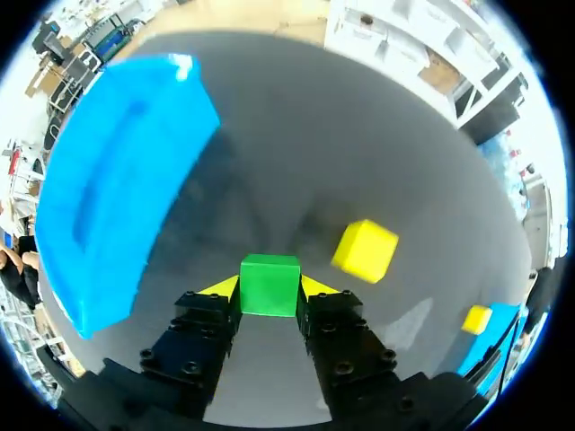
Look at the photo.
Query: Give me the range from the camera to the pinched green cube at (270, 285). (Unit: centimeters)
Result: The camera is 9.3 centimeters from the pinched green cube at (270, 285).
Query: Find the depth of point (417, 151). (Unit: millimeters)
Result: Looks like 140 millimeters.
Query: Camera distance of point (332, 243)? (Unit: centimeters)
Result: Around 13.4 centimeters.
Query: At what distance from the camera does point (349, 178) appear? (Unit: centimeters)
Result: Around 14.0 centimeters.
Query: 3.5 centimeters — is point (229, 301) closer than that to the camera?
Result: No.
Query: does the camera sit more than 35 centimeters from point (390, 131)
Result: No.
